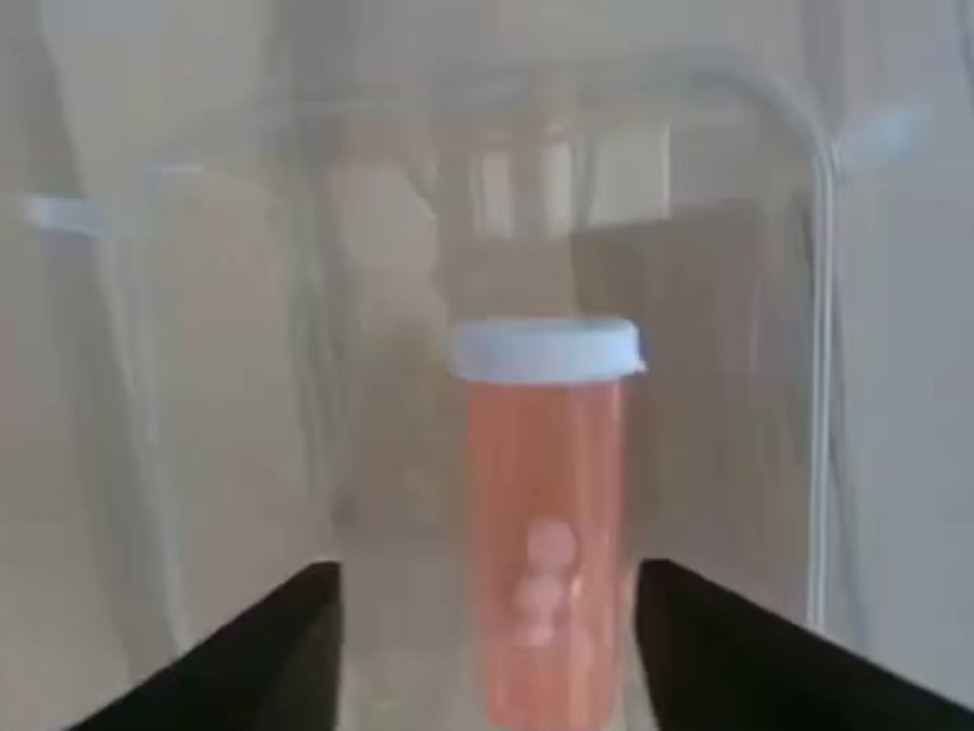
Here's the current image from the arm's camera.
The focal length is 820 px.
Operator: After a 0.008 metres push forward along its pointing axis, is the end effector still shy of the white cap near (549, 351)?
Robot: yes
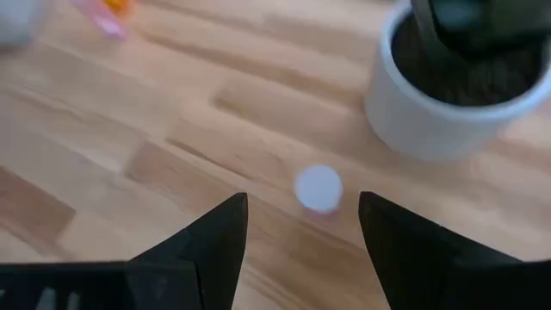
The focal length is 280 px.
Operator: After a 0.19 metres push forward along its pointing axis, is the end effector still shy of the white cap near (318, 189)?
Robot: no
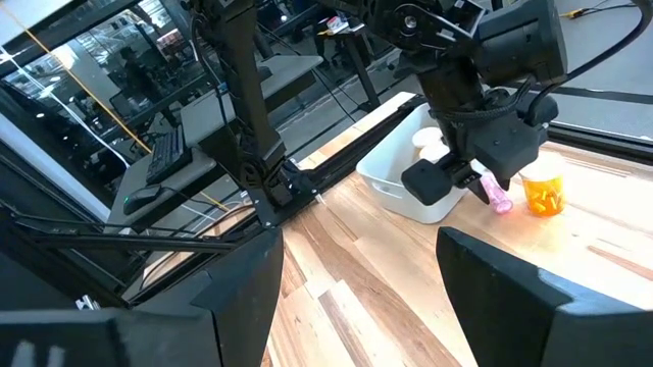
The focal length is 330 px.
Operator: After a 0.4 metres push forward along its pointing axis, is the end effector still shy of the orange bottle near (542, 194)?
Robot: no
